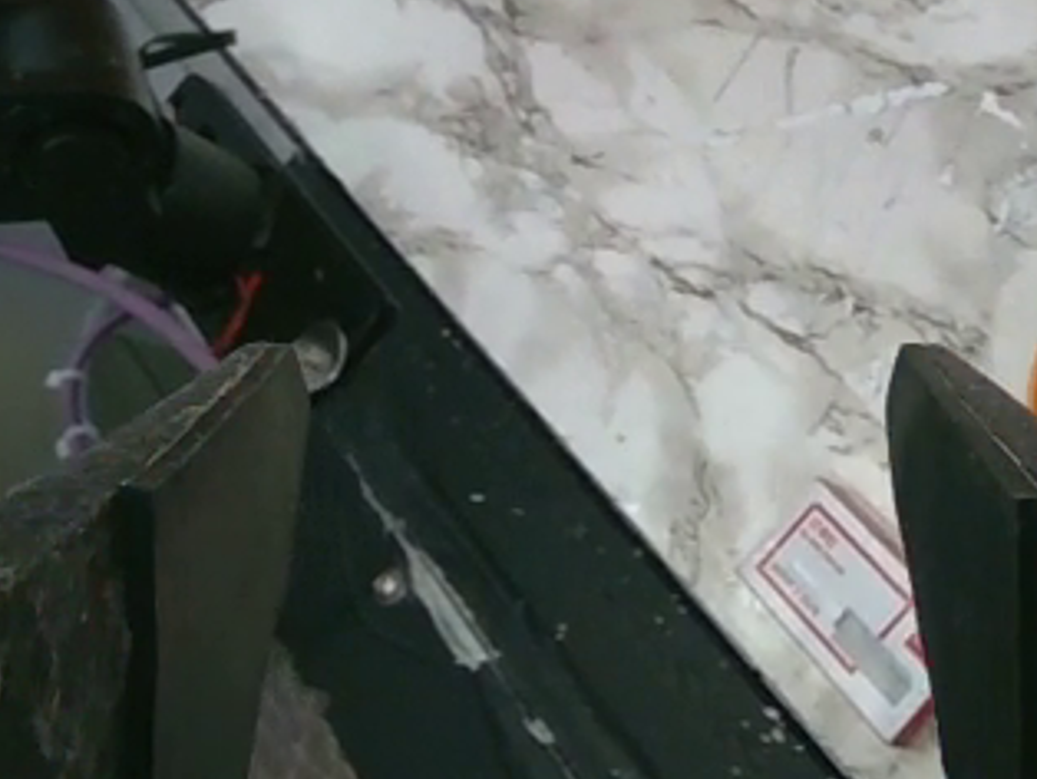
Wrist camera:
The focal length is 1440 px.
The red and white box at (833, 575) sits 40cm from the camera.
